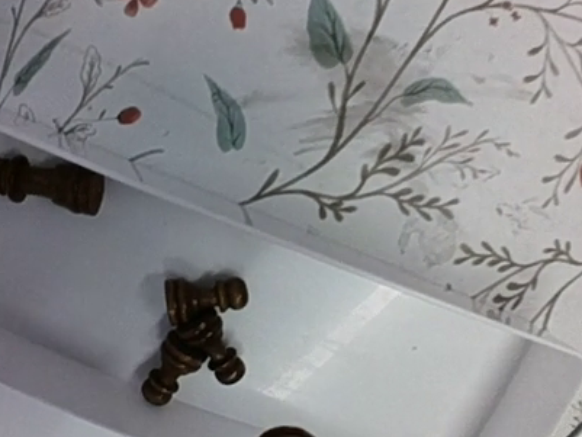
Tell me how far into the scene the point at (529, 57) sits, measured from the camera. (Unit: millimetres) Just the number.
168
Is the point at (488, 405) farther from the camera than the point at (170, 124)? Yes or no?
yes
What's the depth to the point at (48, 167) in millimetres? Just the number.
156
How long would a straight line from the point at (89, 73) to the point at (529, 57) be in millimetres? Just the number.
161
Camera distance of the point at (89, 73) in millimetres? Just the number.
155
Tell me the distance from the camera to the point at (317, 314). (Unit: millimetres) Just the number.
175
